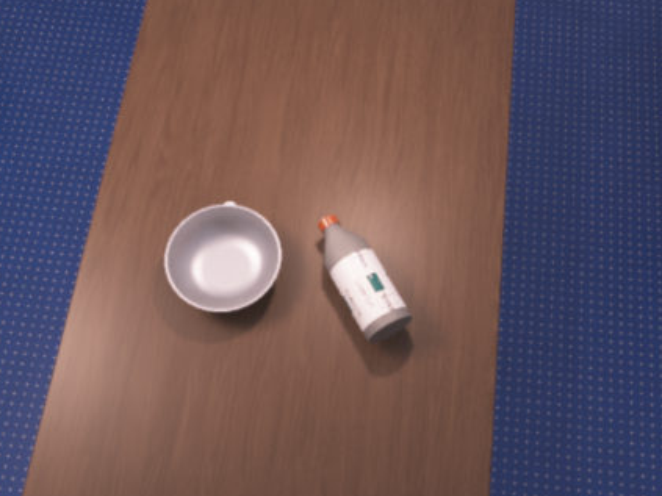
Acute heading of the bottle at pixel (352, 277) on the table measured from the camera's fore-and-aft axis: 25 degrees
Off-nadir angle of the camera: 23 degrees
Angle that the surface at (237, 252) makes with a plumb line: 88 degrees
